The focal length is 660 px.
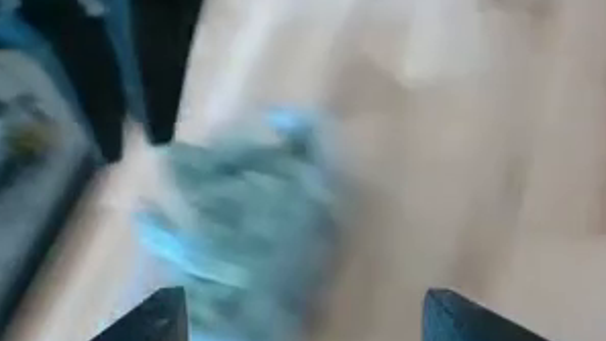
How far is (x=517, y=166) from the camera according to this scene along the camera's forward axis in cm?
30.7

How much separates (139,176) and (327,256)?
8.71 inches

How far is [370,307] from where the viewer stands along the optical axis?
301mm

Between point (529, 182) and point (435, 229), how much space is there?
0.04 m

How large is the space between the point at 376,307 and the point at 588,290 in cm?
8.9

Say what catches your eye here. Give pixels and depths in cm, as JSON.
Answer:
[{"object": "tub", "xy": [245, 237], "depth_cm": 31.4}]

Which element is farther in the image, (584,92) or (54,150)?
(54,150)

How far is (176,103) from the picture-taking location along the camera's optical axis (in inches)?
10.34

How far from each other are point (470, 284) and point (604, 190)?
0.07m

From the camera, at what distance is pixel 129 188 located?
0.50 m

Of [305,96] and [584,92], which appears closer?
[584,92]

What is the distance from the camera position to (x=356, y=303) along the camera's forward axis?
308 mm

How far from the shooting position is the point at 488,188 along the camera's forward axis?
1.009 ft

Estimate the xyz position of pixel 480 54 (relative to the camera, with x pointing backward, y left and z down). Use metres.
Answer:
(-0.370, -0.095, -0.062)

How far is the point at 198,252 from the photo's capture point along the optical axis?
0.31m

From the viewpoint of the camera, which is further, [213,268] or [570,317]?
[213,268]

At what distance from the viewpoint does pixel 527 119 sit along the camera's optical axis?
32.1cm

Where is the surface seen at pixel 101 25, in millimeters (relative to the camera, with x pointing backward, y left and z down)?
(-299, 93, -66)
